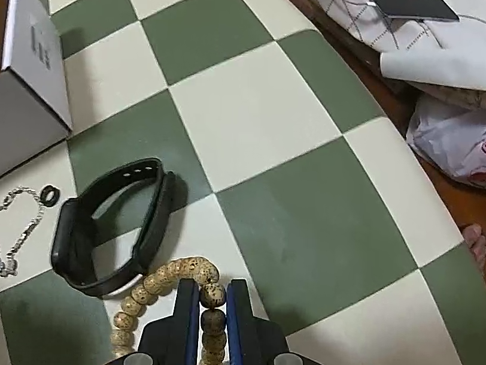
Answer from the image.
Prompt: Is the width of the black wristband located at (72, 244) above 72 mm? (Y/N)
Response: N.

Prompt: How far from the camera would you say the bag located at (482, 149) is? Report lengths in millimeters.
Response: The camera sees the bag located at (482, 149) at a depth of 448 mm.

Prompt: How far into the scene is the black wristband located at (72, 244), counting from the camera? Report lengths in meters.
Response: Relative to the camera, the black wristband located at (72, 244) sits at a depth of 0.16 m.

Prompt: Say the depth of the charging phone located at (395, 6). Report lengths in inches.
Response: From where the picture was taken, the charging phone located at (395, 6) is about 19 in away.

